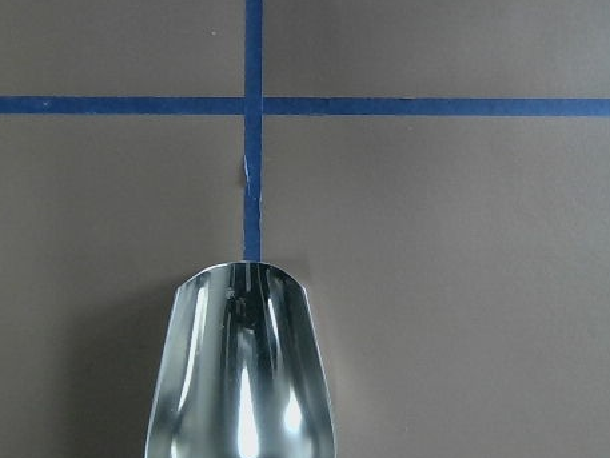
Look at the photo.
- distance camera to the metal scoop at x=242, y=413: 335 mm
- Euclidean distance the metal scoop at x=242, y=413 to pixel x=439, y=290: 129 mm
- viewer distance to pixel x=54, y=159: 359 mm
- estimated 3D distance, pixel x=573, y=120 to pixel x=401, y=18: 116 mm
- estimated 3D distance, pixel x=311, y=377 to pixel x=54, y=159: 191 mm
